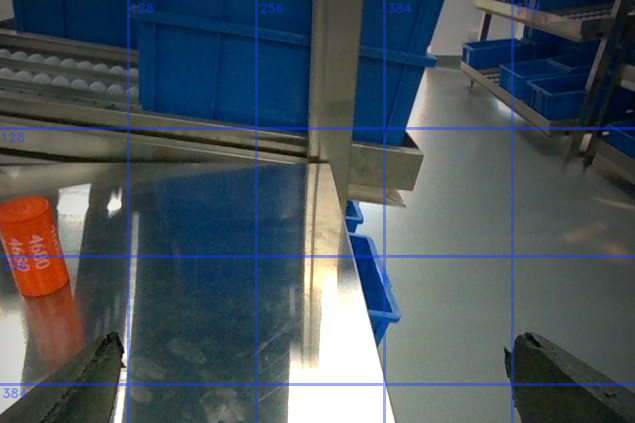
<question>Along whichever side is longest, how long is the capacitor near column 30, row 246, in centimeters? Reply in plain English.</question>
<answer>It comes to about 9.6 centimetres.</answer>
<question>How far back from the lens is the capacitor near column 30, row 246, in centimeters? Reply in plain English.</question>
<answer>42.0 centimetres from the camera.</answer>
